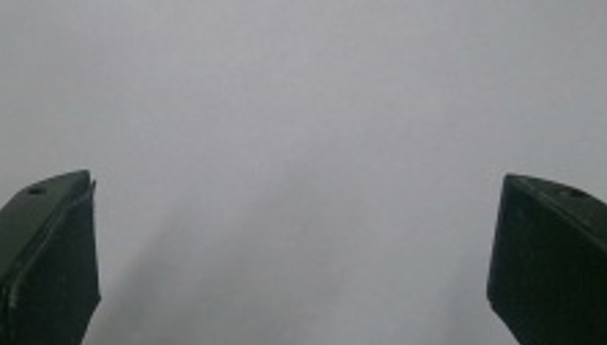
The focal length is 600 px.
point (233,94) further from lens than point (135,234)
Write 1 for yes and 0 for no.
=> 1
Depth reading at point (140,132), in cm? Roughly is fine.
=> 14 centimetres.
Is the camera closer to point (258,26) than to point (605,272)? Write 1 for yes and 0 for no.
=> 0
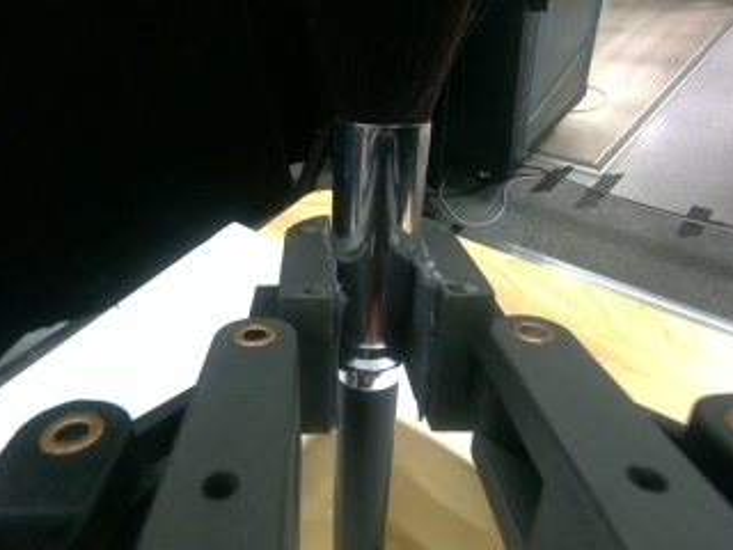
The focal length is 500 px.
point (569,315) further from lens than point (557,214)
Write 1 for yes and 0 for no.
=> 0
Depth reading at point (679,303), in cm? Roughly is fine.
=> 120 centimetres.
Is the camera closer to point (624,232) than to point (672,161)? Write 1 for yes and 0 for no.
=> 1
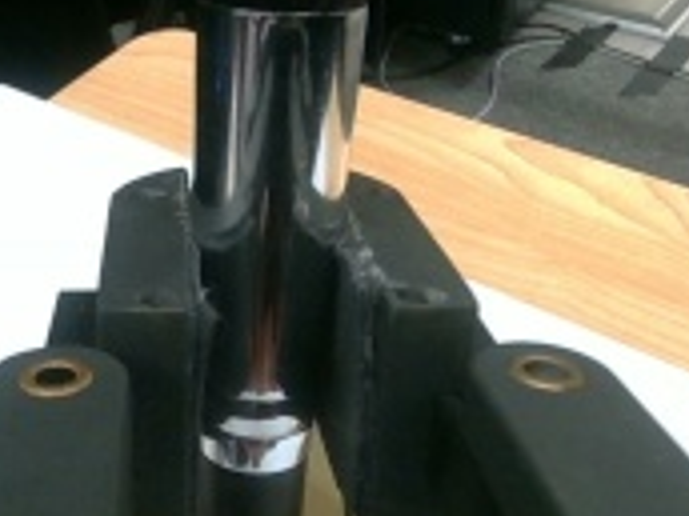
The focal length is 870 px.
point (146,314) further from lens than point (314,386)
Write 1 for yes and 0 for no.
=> 0
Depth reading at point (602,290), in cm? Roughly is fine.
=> 32 centimetres.
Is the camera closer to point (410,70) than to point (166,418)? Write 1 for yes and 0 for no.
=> 0
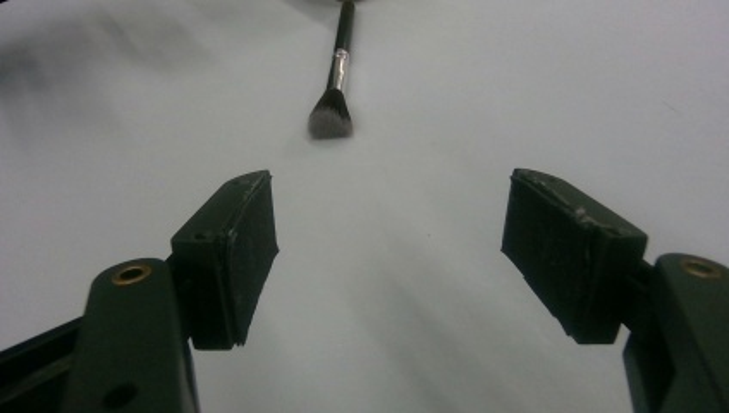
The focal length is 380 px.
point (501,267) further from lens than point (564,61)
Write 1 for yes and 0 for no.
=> 0
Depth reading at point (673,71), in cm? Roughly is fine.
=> 22 centimetres.
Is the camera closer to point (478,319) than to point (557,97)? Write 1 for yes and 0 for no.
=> 1
